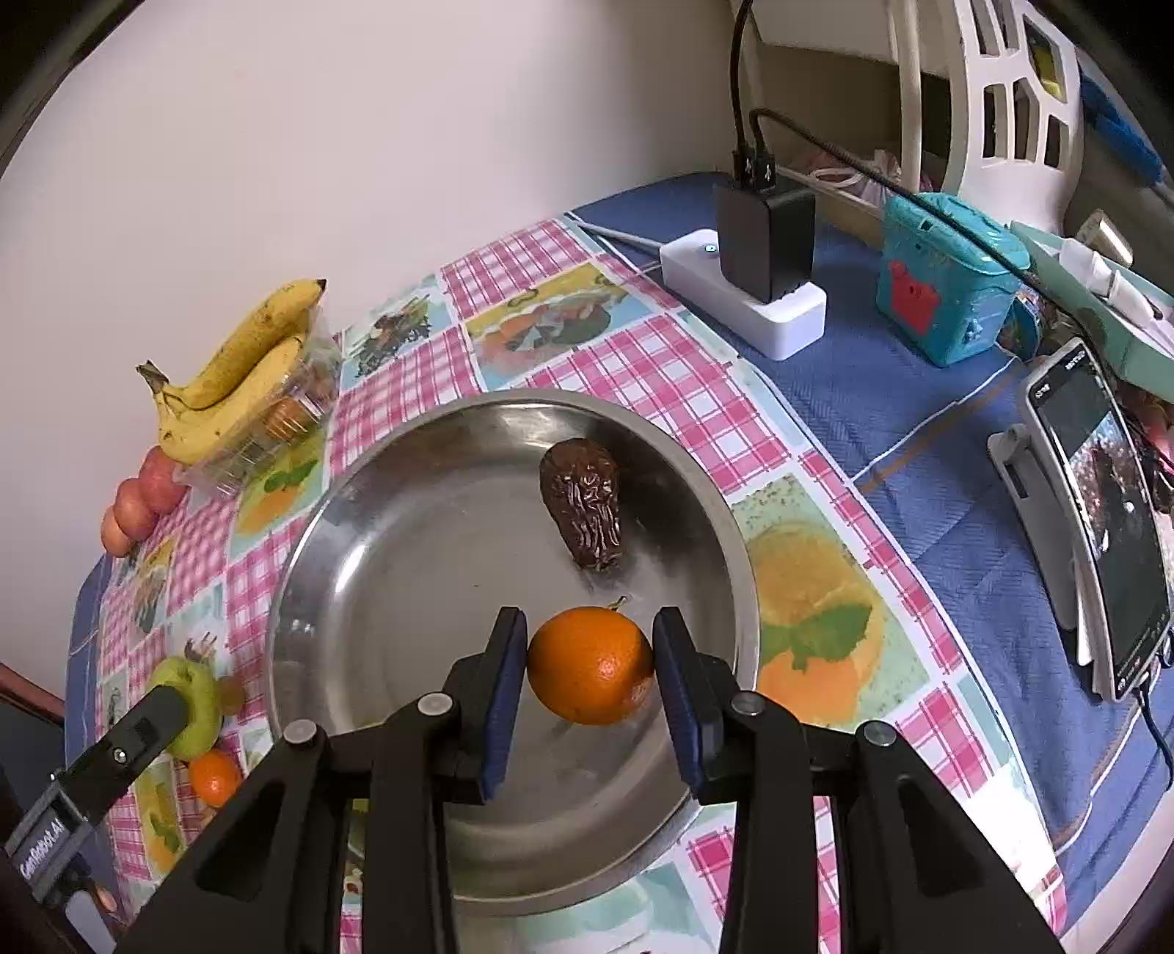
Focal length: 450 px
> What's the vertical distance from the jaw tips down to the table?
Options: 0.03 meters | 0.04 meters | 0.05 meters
0.05 meters
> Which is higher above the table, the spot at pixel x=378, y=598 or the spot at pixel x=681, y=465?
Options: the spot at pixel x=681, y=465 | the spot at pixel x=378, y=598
the spot at pixel x=681, y=465
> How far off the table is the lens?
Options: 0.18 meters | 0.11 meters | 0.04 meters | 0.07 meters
0.18 meters
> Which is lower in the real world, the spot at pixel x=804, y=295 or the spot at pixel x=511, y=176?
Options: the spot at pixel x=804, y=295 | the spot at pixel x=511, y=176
the spot at pixel x=804, y=295
